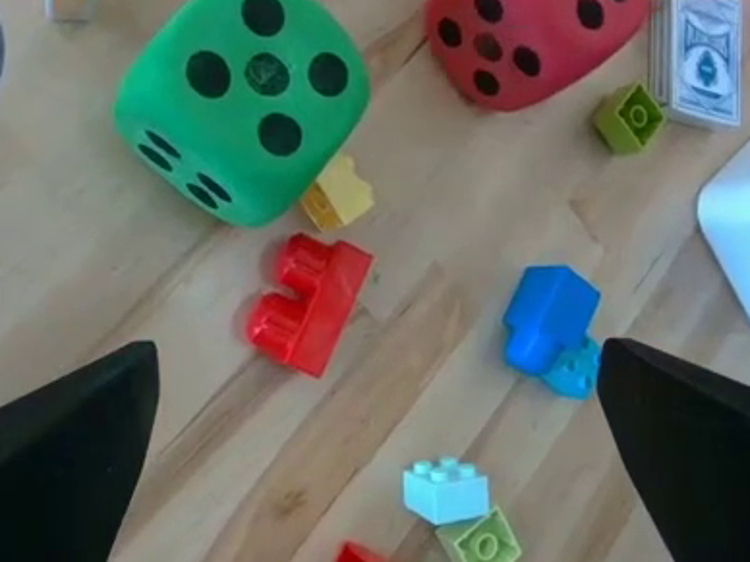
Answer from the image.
* **the blue brick @ [445, 487] width:** 42 mm
* **camera depth of the green die @ [242, 97]:** 229 mm
* **measured depth of the small green brick @ [480, 541]:** 332 mm
* **depth reading for the blue brick @ [445, 487]:** 308 mm
